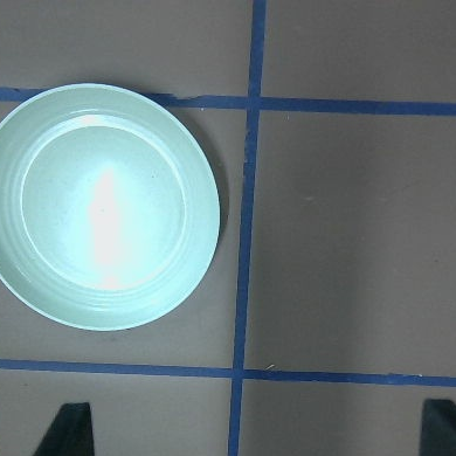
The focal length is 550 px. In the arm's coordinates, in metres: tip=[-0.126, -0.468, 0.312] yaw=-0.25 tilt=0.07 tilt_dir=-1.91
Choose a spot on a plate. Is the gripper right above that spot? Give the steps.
Plate: pixel (96, 207)
Going straight down, the gripper lands at: (240, 222)
Gap right in the image ≈ -0.119 m
Gap up in the image ≈ 0.016 m
Image right, in the arm's axes = (cos(yaw), sin(yaw)) = (cos(-0.25), sin(-0.25)) = (0.969, -0.247)
Image up, in the arm's axes = (-sin(yaw), cos(yaw)) = (0.247, 0.969)
Move = gap right × image right + gap up × image up = -0.119 × (0.969, -0.247) + 0.016 × (0.247, 0.969) = (-0.111, 0.045) m
Target = tip + move = (-0.126, -0.468) + (-0.111, 0.045) = (-0.237, -0.423) m
Distance to move = √((-0.111)² + 0.045²) = 0.120 m
Lined up (within 0.02 m)? 0.120 ≥ 0.02, so no
